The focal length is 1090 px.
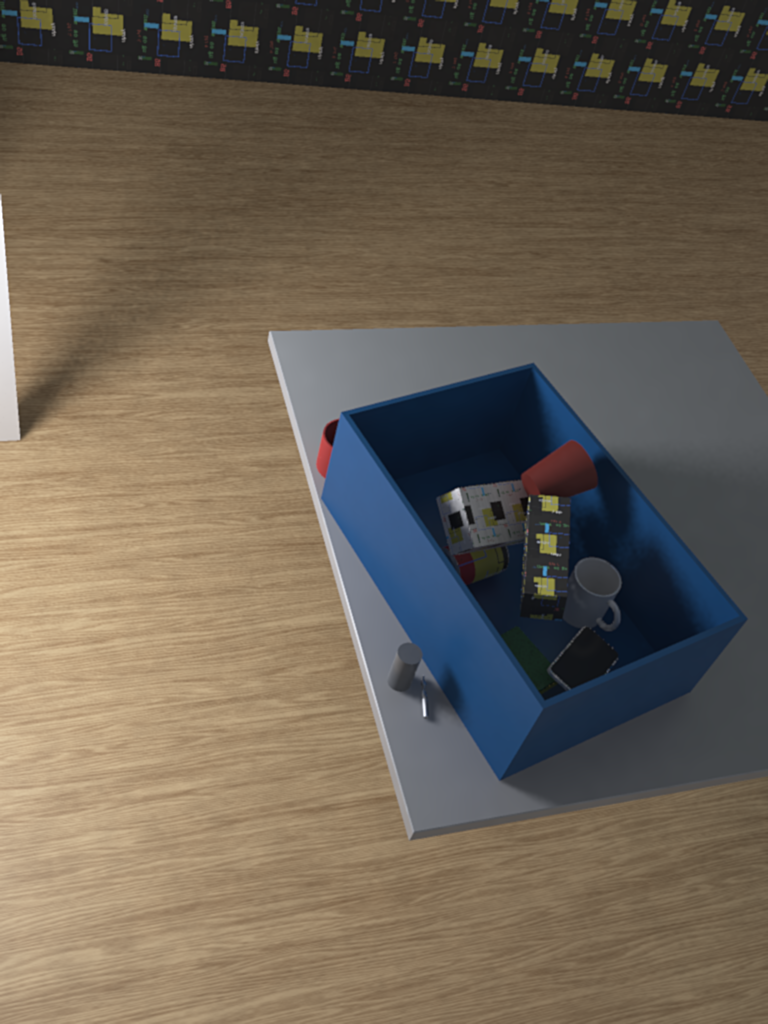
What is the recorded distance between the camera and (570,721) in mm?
1609

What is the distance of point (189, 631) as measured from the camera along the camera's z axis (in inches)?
104.99

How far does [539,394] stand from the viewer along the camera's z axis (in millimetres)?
1963

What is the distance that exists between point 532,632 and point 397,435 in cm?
41.3

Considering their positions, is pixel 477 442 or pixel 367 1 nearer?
pixel 477 442

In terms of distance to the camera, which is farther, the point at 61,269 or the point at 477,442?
the point at 61,269

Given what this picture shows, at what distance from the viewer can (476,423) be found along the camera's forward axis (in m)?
2.01

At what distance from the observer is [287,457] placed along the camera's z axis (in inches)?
122.08

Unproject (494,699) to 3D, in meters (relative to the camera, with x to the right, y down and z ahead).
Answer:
(0.163, 0.276, 1.605)

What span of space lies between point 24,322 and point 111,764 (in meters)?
1.48

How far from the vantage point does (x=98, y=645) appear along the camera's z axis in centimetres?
259.3

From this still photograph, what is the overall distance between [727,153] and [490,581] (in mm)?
3580

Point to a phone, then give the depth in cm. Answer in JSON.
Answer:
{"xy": [583, 660], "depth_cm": 178.5}

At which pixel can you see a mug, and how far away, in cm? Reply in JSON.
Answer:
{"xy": [588, 603], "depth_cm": 182.4}

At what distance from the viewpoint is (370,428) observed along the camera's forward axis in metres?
1.85

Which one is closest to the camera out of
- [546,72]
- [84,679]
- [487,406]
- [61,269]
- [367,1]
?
[487,406]

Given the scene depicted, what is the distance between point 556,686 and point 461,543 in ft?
0.93

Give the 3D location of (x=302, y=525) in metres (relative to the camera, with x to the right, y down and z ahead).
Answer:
(-0.221, 0.037, 2.951)

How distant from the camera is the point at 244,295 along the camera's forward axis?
351.9 centimetres
